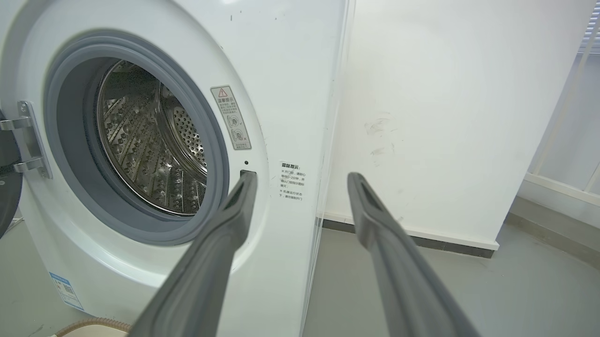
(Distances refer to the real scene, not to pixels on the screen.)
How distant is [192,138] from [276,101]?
61.2 centimetres

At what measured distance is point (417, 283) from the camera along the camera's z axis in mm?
62

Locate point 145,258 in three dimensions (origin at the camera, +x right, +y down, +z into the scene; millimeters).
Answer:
(-297, 179, 438)

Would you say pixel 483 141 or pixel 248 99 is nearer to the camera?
pixel 248 99

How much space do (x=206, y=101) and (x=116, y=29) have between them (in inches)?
5.89

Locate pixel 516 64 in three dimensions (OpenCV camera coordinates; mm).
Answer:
(670, -313, 680)

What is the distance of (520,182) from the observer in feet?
2.572

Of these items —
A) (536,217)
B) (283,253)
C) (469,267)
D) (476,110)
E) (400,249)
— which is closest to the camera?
(400,249)

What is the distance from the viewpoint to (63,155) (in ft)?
1.286

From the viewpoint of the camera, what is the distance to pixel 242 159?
31.3 cm

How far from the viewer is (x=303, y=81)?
242 millimetres

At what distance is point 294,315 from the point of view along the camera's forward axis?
37.8cm

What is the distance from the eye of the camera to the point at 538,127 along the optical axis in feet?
2.373

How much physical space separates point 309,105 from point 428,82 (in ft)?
2.256

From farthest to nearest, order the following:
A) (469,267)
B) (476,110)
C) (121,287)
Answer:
(469,267) → (476,110) → (121,287)

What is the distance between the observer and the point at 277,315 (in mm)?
385

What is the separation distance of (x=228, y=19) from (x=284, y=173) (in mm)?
177

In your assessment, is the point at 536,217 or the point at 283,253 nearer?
the point at 283,253

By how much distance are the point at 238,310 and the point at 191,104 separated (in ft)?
1.156

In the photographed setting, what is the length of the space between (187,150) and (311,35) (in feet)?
2.206

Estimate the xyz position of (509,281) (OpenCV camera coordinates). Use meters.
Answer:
(0.763, 0.417, 0.797)

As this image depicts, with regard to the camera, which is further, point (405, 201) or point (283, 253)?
point (405, 201)

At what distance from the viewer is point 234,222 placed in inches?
3.34
